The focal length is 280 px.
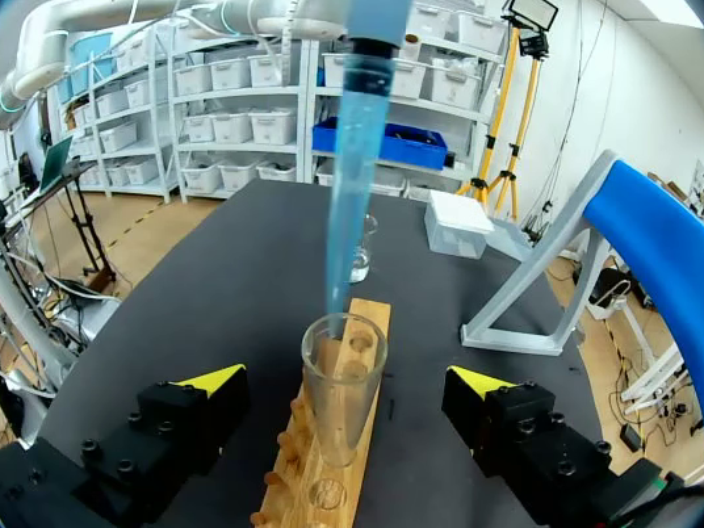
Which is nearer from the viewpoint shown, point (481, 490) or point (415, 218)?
point (481, 490)

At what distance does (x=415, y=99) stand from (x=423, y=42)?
37.7cm

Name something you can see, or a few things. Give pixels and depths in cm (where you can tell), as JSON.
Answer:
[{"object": "clear test tube", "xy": [344, 384]}, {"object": "wooden rack", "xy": [315, 499], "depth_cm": 11.3}]

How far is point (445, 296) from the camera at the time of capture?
0.385 meters

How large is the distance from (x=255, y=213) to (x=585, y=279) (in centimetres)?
56.0

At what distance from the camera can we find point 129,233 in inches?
67.99

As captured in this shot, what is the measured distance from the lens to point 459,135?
1938 mm

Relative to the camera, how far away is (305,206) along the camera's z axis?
56.5 cm

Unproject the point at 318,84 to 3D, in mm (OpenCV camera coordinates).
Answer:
(-210, -1155, 1507)

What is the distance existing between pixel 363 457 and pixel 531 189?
2.577 m

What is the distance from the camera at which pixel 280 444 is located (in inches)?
7.28

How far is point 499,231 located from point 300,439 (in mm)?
534

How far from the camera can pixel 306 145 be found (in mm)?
1713

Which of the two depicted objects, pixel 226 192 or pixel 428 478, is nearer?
pixel 428 478

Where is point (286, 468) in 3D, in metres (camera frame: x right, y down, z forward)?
(-0.053, 0.167, 0.178)

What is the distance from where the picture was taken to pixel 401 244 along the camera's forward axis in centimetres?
48.1

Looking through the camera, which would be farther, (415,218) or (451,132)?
(451,132)

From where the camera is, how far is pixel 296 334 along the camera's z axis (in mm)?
312
